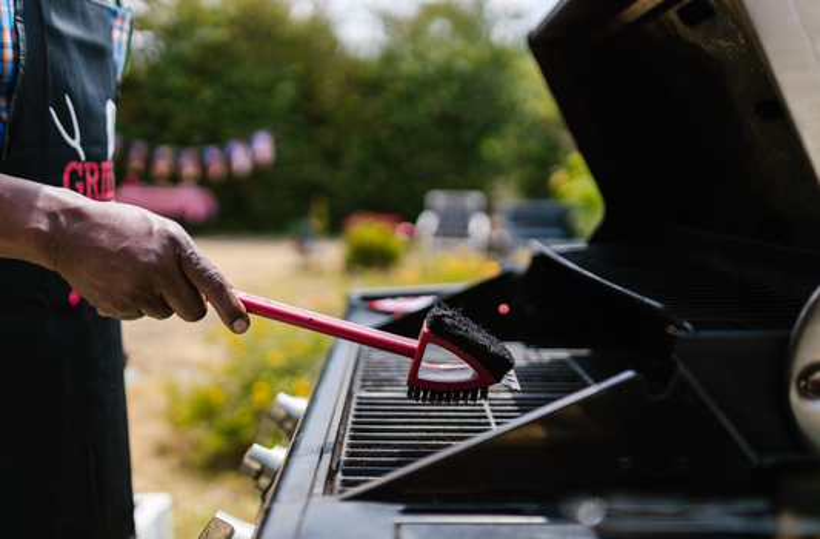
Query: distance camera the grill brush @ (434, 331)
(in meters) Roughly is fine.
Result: around 0.64 m
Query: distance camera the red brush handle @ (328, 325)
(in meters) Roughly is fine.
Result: around 0.67 m
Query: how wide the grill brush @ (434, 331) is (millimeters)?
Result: around 89 mm
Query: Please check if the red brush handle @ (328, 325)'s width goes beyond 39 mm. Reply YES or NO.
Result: NO
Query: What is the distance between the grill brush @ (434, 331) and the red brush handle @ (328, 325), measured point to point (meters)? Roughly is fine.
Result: around 0.10 m
